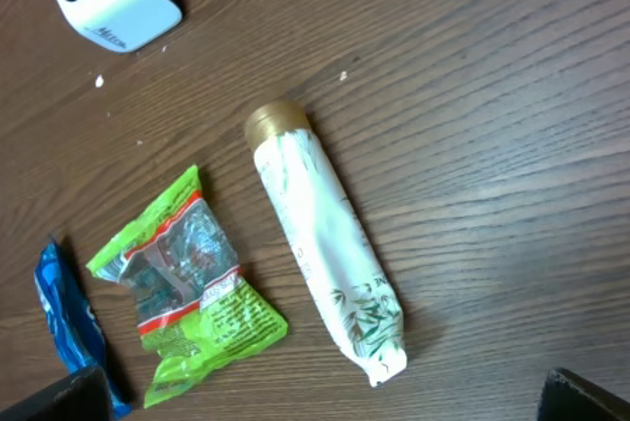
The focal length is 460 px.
I'm trying to figure out if the white tube @ (346, 280) or the blue packet @ (75, 327) is closer to the camera. Which?
Answer: The white tube
Looking at this picture, how long is the white tube @ (346, 280) (inches)? No need to be exact. Write numbers in words.
Answer: Eight inches
Can you tell whether the white tube @ (346, 280) is broader than 1.6 inches? True or false?
Answer: True
